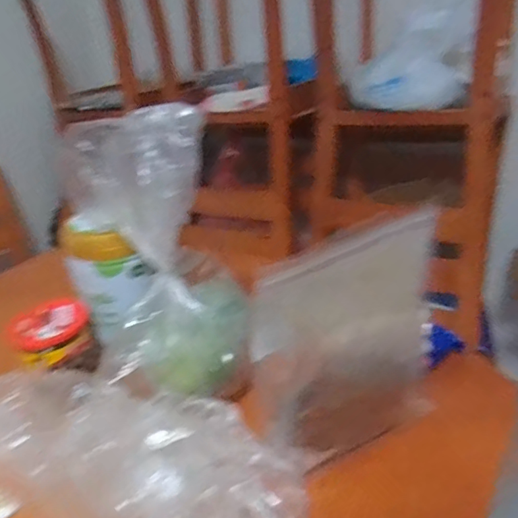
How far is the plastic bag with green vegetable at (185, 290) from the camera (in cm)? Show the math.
Edges: (140, 108), (197, 396)
True span ≈ 30.1 cm
Span in pixels = √((197 − 140)² + (396 − 108)²) = 294 px
Focal length ≈ 500 px
Distance from the camera = focal length × true span / span in pixels = 500 × 30.1 / 294 = 51.2 cm
